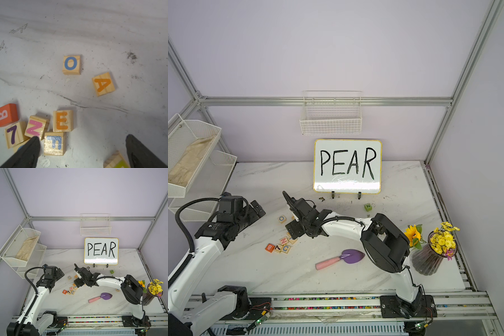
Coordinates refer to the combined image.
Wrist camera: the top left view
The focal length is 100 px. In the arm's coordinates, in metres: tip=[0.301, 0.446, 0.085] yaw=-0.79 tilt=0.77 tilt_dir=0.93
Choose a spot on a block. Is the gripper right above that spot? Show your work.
Block: at (103, 84)
Spot straight below the gripper: (87, 131)
Error right in the image ≈ 0.027 m
Error up in the image ≈ 0.069 m
Image right, in the arm's axes = (cos(yaw), sin(yaw)) = (cos(-0.79), sin(-0.79)) = (0.704, -0.710)
Image up, in the arm's axes = (-sin(yaw), cos(yaw)) = (0.710, 0.704)
Move = error right · image right + error up · image up = 0.027 · (0.704, -0.710) + 0.069 · (0.710, 0.704) = (0.068, 0.029) m
New position = tip + move = (0.301, 0.446) + (0.068, 0.029) = (0.369, 0.475) m
Distance to move = √(0.068² + 0.029²) = 0.074 m
Lined up (within 0.02 m)? 0.074 ≥ 0.02, so no
